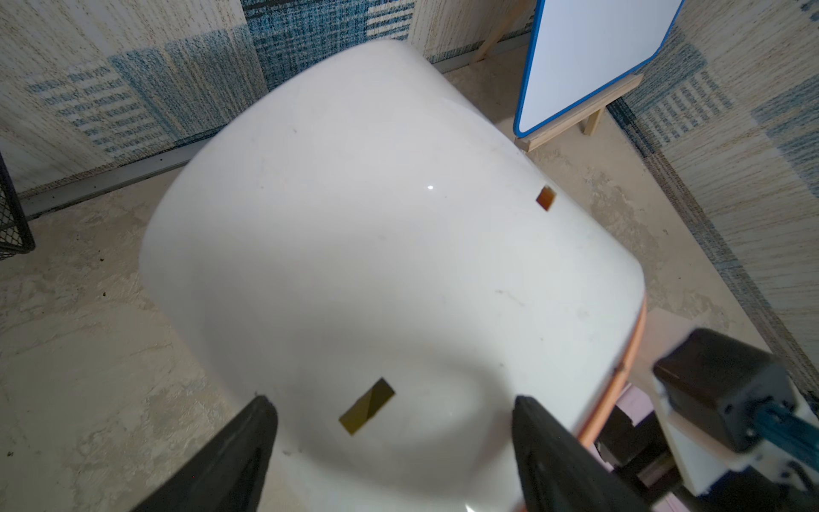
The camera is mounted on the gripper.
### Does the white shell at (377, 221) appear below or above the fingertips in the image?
Above

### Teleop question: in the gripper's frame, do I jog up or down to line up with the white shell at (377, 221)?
Up

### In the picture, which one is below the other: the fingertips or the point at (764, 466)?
The point at (764, 466)

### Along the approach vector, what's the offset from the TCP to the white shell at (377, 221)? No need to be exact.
About 4 centimetres

